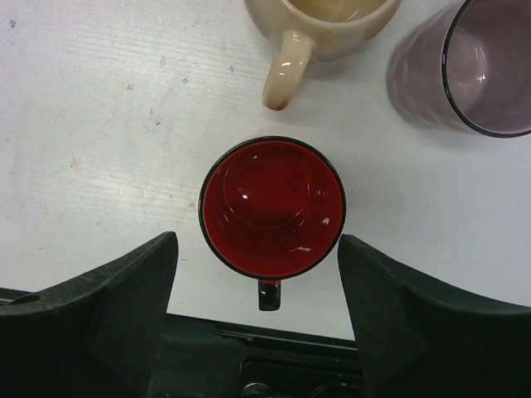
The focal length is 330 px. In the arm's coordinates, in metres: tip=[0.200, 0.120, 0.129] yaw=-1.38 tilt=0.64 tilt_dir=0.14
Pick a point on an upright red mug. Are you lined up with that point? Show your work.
Upright red mug: pixel (272, 207)
Where the gripper would land if lowered straight down: (254, 187)
Offset right in the picture ≈ 0.015 m
Offset up in the picture ≈ -0.017 m
Picture right, in the arm's axes = (cos(yaw), sin(yaw)) = (cos(-1.38), sin(-1.38)) = (0.190, -0.982)
Picture up, in the arm's axes = (-sin(yaw), cos(yaw)) = (0.982, 0.190)
Move = offset right · picture right + offset up · picture up = 0.015 · (0.190, -0.982) + (-0.017) · (0.982, 0.190) = (-0.014, -0.018) m
Target = tip + move = (0.200, 0.120) + (-0.014, -0.018) = (0.186, 0.102) m
Length of the move = √((-0.014)² + (-0.018)²) = 0.023 m
Lined up (within 0.02 m)? 0.023 ≥ 0.02, so no
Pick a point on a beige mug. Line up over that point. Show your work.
Beige mug: pixel (315, 25)
Where the gripper would land if lowered straight down: (254, 187)
Offset right in the picture ≈ 0.032 m
Offset up in the picture ≈ 0.102 m
Picture right, in the arm's axes = (cos(yaw), sin(yaw)) = (cos(-1.38), sin(-1.38)) = (0.190, -0.982)
Picture up, in the arm's axes = (-sin(yaw), cos(yaw)) = (0.982, 0.190)
Move = offset right · picture right + offset up · picture up = 0.032 · (0.190, -0.982) + 0.102 · (0.982, 0.190) = (0.106, -0.012) m
Target = tip + move = (0.200, 0.120) + (0.106, -0.012) = (0.306, 0.108) m
Length of the move = √(0.106² + (-0.012)²) = 0.107 m
Lined up before moving (within 0.02 m)? 0.107 ≥ 0.02, so no
